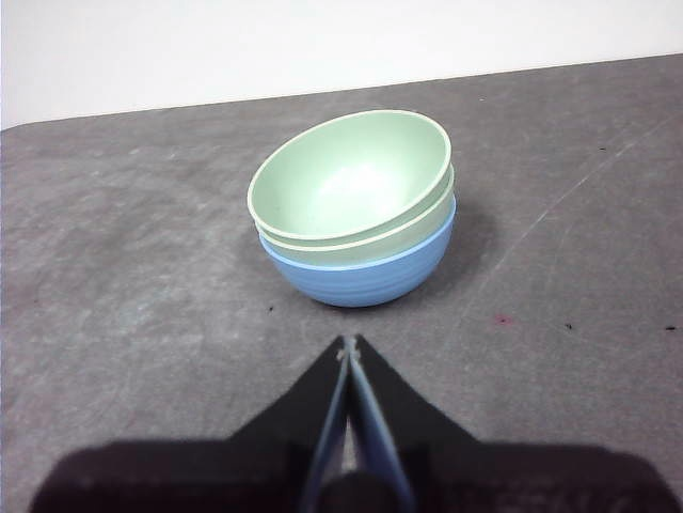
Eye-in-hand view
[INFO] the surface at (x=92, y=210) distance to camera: 21.5 inches.
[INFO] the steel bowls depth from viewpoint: Not found.
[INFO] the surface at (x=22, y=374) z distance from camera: 13.0 inches.
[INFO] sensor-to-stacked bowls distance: 14.8 inches.
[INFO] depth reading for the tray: No tray in view.
